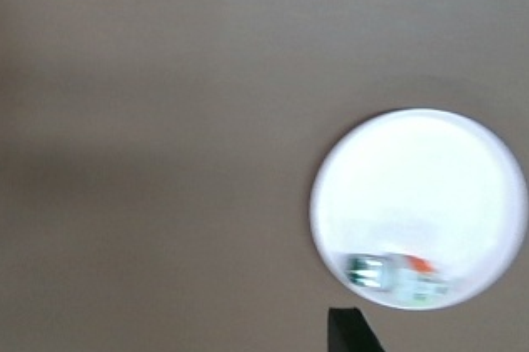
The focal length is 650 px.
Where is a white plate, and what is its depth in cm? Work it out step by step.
Location: (419, 184)
Edge pixels: (311, 209), (526, 209)
Span in the image = 526 − 311 = 215 px
True span ≈ 19.0 cm
Distance = focal length × true span / span in the image = 650 × 19.0 / 215 = 57.4 cm
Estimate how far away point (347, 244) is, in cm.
59.5
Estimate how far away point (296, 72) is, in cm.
58.5
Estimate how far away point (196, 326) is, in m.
0.61
